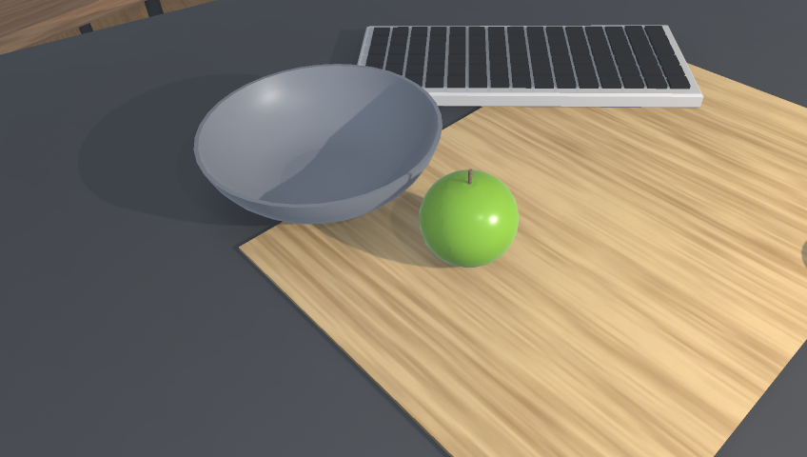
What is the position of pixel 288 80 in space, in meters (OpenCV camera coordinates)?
(-0.094, -0.121, 0.517)

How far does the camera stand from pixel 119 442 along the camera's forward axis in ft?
1.113

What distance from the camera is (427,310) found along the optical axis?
0.392 m

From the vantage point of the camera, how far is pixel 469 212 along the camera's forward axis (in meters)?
0.377

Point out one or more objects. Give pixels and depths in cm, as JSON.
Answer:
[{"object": "bowl", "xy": [319, 142], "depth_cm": 51.8}]

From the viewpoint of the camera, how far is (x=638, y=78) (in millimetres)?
547

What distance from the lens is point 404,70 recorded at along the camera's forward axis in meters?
0.578

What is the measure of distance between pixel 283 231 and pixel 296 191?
39 mm

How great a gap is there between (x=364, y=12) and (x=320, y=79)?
222mm

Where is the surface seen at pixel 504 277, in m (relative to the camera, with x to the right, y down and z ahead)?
(0.066, 0.032, 0.409)

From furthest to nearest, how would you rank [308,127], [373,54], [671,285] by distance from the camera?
1. [373,54]
2. [308,127]
3. [671,285]

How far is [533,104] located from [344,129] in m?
0.165

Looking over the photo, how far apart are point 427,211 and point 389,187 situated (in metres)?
0.031

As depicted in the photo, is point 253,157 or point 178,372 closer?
point 178,372

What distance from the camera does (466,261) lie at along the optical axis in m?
0.391

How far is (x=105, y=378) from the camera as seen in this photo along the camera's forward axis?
0.369 metres

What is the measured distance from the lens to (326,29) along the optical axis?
681mm

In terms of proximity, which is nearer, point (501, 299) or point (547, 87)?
point (501, 299)
